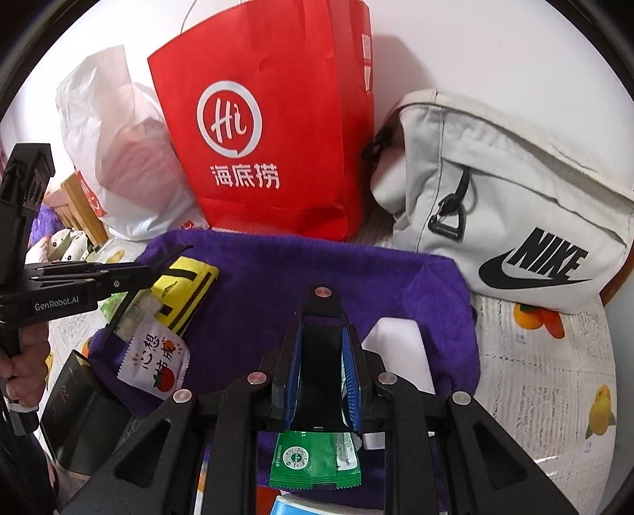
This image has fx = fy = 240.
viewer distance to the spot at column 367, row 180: 10.3 in
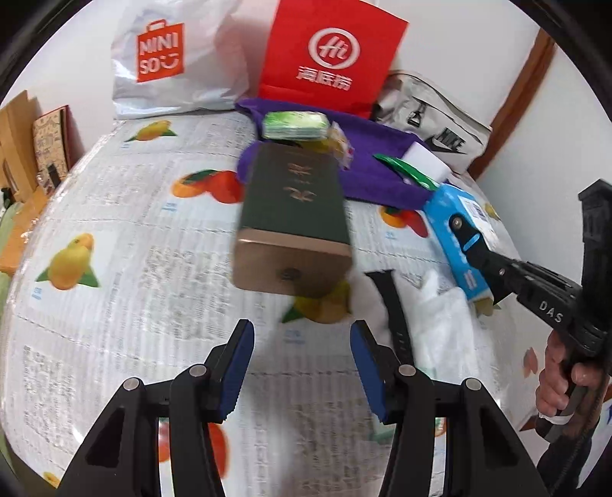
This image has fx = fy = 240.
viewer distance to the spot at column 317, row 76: 12.7 in
